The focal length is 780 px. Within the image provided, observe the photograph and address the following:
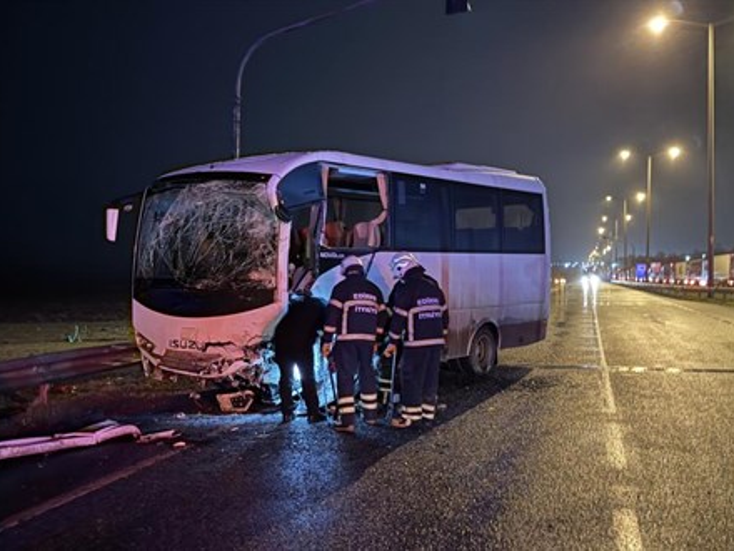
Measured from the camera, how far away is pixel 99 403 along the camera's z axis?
989 centimetres

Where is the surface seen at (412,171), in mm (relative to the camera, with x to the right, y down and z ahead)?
(622, -1423, 10695)

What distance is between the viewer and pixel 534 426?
8.33 m

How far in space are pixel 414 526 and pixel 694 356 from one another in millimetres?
11449

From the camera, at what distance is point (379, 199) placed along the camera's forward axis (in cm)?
1008

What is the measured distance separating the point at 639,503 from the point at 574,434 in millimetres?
2287

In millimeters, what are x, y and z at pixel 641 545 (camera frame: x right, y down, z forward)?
(1649, 1622, 4783)

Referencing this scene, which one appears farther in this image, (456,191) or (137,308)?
(456,191)

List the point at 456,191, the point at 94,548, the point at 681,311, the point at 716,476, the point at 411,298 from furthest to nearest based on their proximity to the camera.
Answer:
the point at 681,311
the point at 456,191
the point at 411,298
the point at 716,476
the point at 94,548

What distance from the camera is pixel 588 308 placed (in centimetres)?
3345

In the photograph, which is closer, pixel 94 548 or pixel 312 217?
pixel 94 548

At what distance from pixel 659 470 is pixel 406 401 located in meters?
2.73

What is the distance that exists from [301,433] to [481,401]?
284cm

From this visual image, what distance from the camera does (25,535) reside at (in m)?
4.86

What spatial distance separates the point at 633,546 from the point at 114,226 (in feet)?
23.8

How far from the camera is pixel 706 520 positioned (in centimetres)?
527

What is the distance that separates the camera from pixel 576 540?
484 cm

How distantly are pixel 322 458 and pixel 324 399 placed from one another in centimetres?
219

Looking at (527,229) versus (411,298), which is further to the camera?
(527,229)

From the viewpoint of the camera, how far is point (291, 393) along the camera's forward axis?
872 centimetres

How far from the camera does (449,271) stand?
1113cm

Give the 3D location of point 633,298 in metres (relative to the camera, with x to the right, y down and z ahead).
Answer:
(15.29, 1.29, 45.71)

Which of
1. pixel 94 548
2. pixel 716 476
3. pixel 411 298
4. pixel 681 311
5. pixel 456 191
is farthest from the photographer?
pixel 681 311
